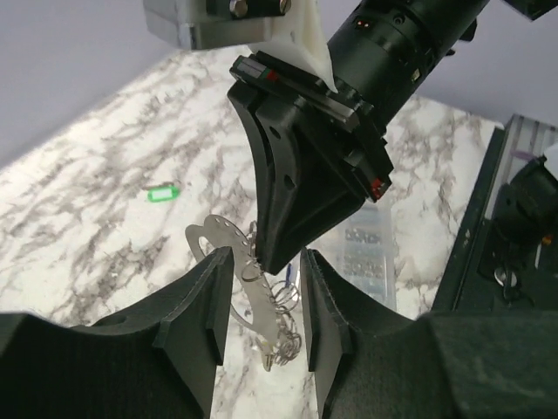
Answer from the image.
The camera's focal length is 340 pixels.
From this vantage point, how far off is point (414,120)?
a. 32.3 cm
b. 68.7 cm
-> b
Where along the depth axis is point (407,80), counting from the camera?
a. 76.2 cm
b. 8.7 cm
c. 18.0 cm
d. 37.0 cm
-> c
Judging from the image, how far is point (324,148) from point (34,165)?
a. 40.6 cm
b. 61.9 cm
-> b
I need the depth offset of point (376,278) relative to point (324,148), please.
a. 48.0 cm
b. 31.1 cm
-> b
